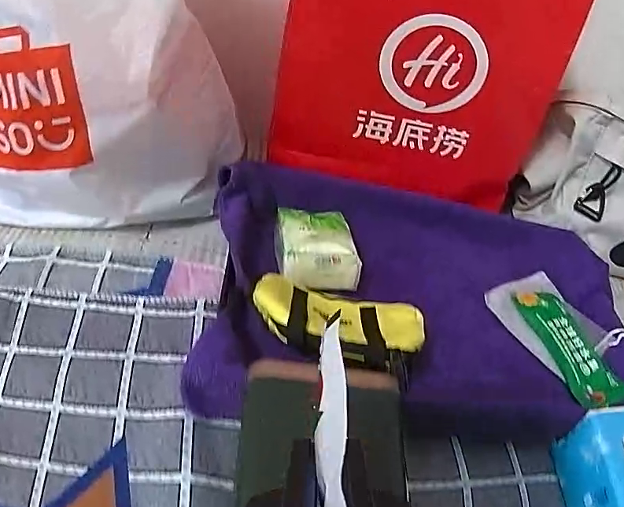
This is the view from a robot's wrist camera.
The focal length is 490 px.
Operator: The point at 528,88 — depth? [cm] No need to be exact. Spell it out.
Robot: Thirty-five centimetres.
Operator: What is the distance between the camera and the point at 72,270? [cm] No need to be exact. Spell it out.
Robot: Thirty-two centimetres.
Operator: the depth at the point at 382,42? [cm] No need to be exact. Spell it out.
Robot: Thirty-three centimetres.
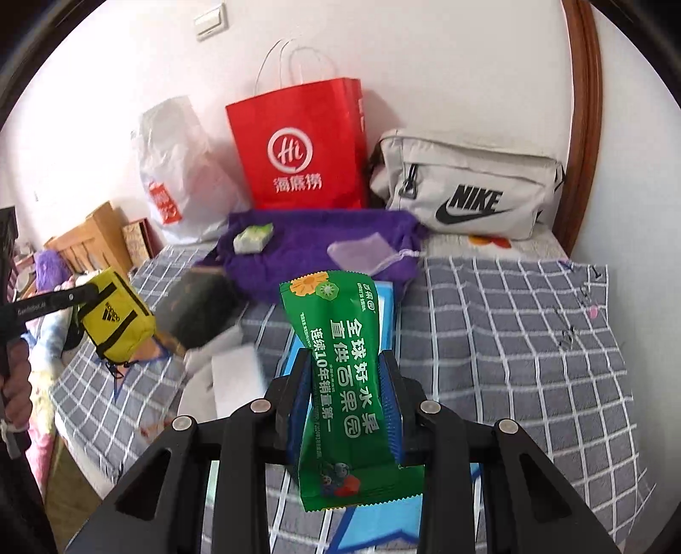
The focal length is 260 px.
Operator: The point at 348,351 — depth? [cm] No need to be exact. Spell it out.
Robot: Twelve centimetres.
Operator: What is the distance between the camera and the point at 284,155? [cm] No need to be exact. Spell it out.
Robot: Forty-one centimetres.
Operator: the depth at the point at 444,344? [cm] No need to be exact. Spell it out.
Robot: Twenty-seven centimetres.
